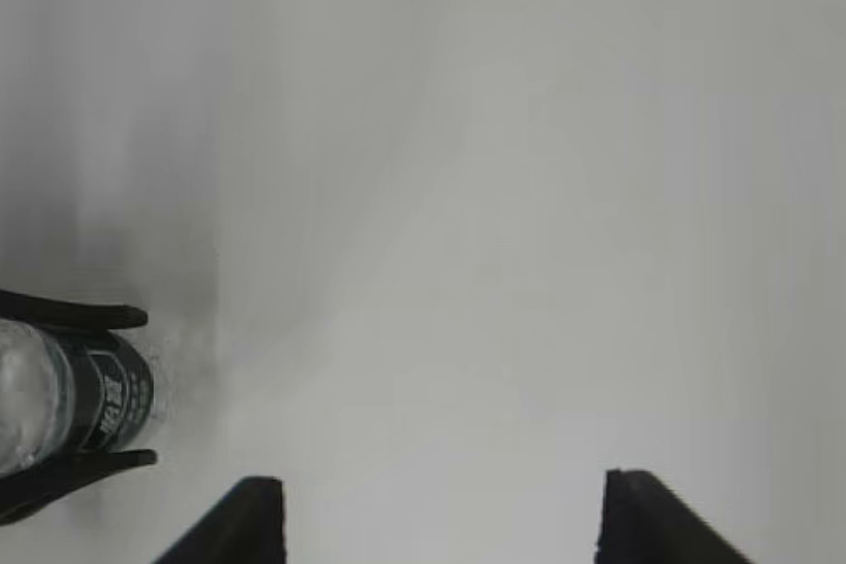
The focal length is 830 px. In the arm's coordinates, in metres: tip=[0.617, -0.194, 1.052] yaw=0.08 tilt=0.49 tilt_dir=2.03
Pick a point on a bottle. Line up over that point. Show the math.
Bottle: pixel (7, 395)
Where the gripper would land: (543, 427)
Error right in the picture ≈ -0.158 m
Error up in the picture ≈ 0.019 m
Picture right, in the arm's axes = (cos(yaw), sin(yaw)) = (cos(0.08), sin(0.08)) = (0.997, 0.080)
Picture up, in the arm's axes = (-sin(yaw), cos(yaw)) = (-0.080, 0.997)
Move = error right * picture right + error up * picture up = -0.158 * (0.997, 0.080) + 0.019 * (-0.080, 0.997) = (-0.159, 0.006) m
Goal = tip + move = (0.617, -0.194) + (-0.159, 0.006) = (0.458, -0.188) m
Length of the move = sqrt((-0.159)^2 + 0.006^2) = 0.159 m
Lined up before moving (within 0.02 m)? 0.159 >= 0.02, so no
